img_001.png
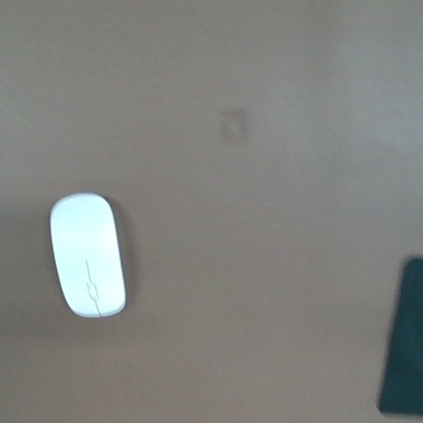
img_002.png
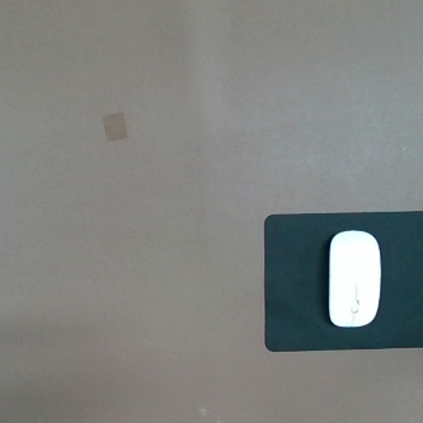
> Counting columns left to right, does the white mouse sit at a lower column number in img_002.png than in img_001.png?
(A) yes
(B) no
(B) no
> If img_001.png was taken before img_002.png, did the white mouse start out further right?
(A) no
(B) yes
(A) no
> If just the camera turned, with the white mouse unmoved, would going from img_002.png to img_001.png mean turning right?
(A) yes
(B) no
(A) yes
